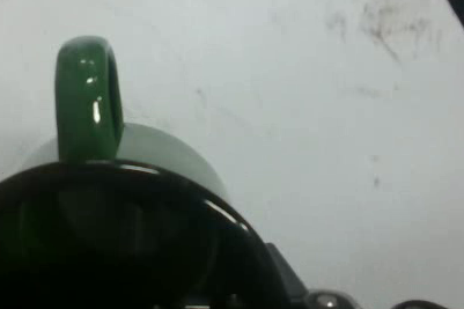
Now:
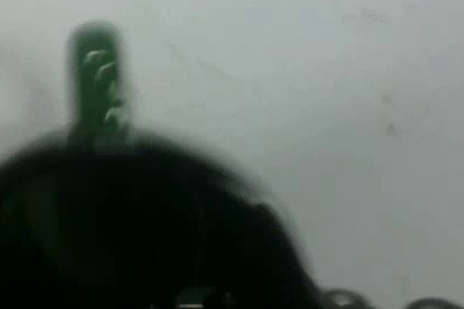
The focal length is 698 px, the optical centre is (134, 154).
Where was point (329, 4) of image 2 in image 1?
[331, 77]
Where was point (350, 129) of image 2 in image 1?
[341, 176]
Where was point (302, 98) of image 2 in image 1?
[304, 148]
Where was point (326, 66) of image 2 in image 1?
[325, 125]
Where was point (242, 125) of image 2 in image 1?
[253, 163]
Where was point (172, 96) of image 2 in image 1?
[198, 134]
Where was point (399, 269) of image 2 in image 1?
[376, 296]
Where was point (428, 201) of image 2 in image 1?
[403, 243]
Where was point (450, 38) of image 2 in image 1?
[428, 115]
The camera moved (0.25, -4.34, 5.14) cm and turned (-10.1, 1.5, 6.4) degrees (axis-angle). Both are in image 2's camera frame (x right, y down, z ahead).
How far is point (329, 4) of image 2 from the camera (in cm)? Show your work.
Same point in image 1: (331, 77)
Lens distortion: small
Without the rotation = (331, 77) rotated by (10.1, -1.5, -6.4) degrees = (302, -72)
Shift in y = -72 − 4 = -76 px
Pixels from centre = -72 − 154 = -226 px
Depth = (focal length × move down − pixels from centre × move ahead) ÷ shift = (698 × (-4.34) − (-226) × 5.14) ÷ (-76) = (-3029.32 − (-1161.64)) ÷ (-76) = -1867.68 ÷ (-76) = 24.6 cm
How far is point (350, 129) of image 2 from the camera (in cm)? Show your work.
Same point in image 1: (341, 176)
Lens distortion: small
Without the rotation = (341, 176) rotated by (10.1, -1.5, -6.4) degrees = (318, 30)
Shift in y = 30 − 129 = -99 px
Pixels from centre = 30 − 154 = -124 px
Depth = (focal length × move down − pixels from centre × move ahead) ÷ shift = (698 × (-4.34) − (-124) × 5.14) ÷ (-99) = (-3029.32 − (-637.36)) ÷ (-99) = -2391.96 ÷ (-99) = 24.2 cm
